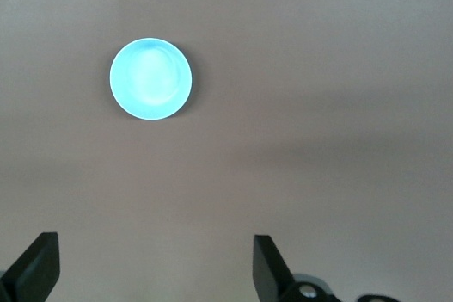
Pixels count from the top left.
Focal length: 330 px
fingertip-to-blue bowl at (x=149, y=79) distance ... 15.2 inches
